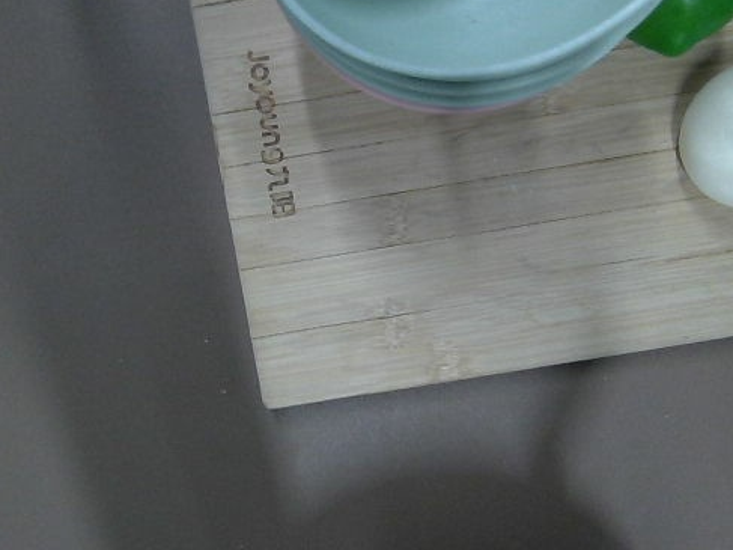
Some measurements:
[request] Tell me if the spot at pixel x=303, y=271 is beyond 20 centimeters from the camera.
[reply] yep
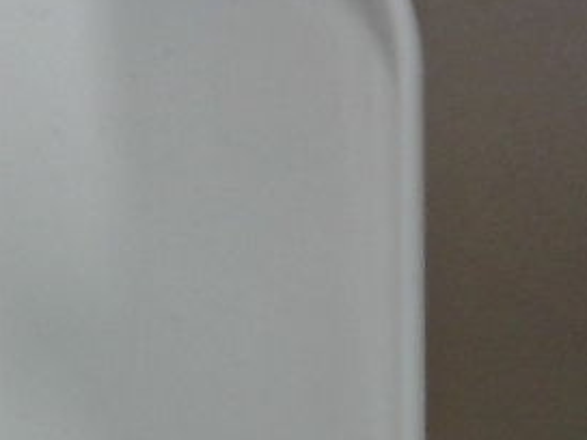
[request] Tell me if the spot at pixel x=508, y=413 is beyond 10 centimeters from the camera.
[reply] yep
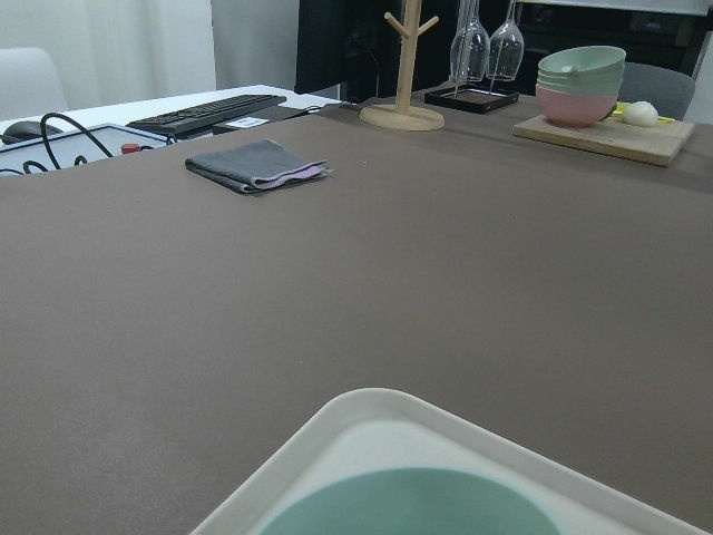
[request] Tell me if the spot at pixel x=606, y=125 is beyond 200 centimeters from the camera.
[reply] nope
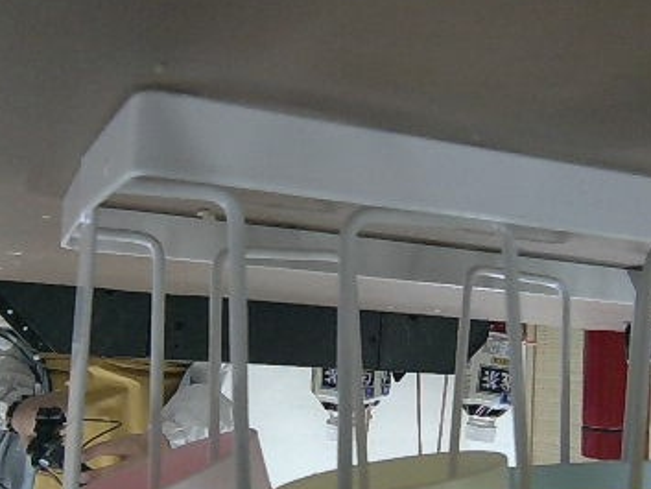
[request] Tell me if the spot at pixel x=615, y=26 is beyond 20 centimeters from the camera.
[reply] nope
